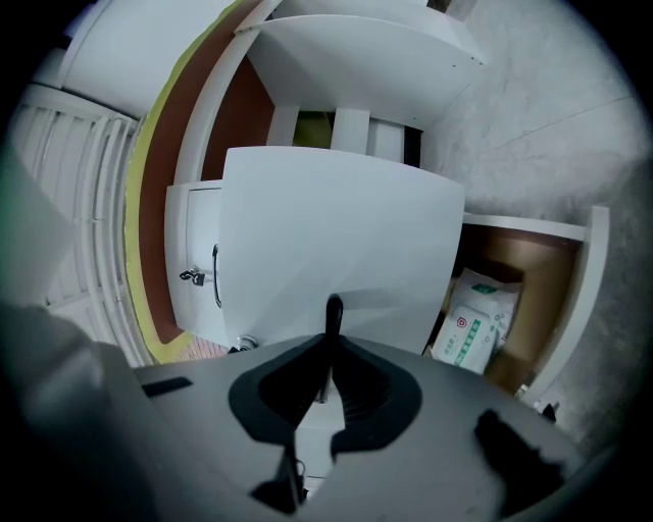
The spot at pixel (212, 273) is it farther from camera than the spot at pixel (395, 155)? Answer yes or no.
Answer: no
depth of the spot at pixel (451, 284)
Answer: 22.8cm
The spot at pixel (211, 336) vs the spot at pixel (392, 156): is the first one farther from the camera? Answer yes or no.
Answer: no
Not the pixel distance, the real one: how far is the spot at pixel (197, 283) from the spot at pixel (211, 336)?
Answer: 14.0cm
